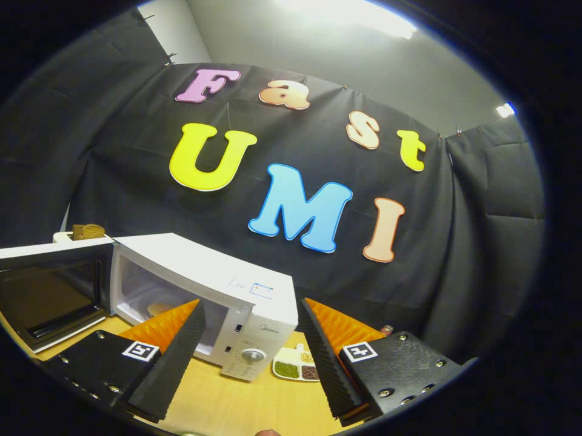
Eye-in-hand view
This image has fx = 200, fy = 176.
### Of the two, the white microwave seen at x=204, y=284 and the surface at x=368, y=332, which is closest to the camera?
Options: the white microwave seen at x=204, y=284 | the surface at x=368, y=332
the surface at x=368, y=332

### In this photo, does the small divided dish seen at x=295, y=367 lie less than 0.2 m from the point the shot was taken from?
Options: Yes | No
No

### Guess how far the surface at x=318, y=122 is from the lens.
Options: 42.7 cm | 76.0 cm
76.0 cm

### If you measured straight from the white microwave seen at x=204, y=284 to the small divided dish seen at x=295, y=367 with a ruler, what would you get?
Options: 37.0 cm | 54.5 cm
37.0 cm

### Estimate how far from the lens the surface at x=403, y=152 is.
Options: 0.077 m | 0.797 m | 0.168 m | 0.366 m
0.797 m

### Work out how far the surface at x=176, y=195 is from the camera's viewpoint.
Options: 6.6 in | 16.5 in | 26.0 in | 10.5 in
26.0 in

